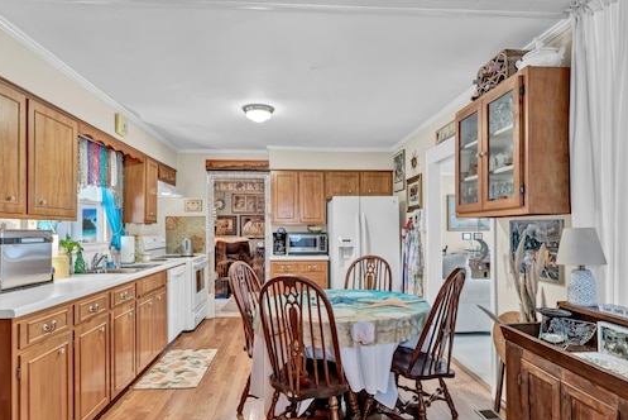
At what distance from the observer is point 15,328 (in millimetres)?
1921

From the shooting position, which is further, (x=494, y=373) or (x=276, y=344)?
(x=494, y=373)

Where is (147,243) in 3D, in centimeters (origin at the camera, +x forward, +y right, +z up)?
(510, -204, -42)

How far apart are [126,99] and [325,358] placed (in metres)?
2.99

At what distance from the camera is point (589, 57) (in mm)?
2146

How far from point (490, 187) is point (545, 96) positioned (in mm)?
600

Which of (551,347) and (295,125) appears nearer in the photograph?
(551,347)

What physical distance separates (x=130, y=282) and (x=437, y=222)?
123 inches

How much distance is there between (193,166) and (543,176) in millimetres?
4904

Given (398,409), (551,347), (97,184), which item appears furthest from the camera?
(97,184)

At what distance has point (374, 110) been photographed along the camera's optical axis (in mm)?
4188

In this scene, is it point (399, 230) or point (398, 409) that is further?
point (399, 230)

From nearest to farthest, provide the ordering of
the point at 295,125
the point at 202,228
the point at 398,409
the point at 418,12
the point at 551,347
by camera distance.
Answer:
the point at 551,347 → the point at 418,12 → the point at 398,409 → the point at 295,125 → the point at 202,228

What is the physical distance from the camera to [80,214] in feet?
12.9

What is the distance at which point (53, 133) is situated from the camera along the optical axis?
9.70ft

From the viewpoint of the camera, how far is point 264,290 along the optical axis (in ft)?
7.41

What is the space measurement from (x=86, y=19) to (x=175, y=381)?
277 cm

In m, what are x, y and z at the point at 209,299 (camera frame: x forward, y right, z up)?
(6.07, -1.54, -1.31)

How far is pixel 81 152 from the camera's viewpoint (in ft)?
12.1

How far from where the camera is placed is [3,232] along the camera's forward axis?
241 cm

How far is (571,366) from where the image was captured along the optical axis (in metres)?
1.52

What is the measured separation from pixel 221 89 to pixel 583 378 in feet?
10.3

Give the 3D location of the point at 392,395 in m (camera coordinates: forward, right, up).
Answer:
(2.60, 0.50, -1.19)
